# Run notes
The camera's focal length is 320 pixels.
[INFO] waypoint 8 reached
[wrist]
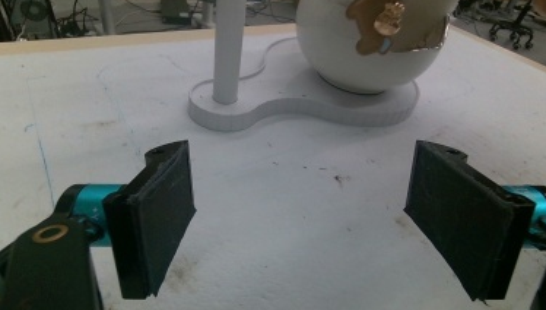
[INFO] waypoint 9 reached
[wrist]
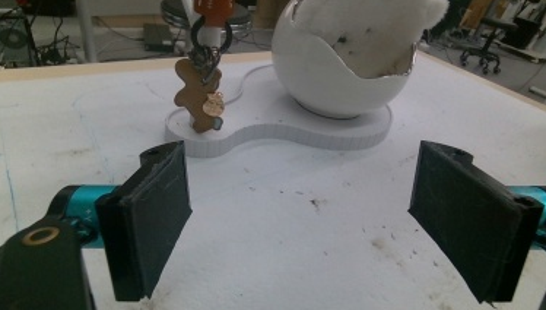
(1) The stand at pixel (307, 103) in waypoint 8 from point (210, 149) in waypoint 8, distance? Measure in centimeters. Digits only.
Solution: 10.2
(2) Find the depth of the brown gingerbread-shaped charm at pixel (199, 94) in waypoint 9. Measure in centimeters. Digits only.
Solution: 24.1
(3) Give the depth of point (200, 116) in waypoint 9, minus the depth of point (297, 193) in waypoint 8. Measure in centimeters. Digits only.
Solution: 3.4
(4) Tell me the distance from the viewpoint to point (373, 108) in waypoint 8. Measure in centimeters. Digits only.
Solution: 29.4
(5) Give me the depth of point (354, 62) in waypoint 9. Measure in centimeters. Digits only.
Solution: 29.1
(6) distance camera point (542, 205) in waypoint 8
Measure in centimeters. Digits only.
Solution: 7.5
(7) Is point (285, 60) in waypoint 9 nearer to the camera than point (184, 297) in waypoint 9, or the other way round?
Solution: point (184, 297) in waypoint 9
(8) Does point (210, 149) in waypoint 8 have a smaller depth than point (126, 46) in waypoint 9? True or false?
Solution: true
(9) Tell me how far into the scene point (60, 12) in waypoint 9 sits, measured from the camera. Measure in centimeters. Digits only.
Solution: 215.1
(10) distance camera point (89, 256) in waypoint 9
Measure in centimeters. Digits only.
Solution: 17.0
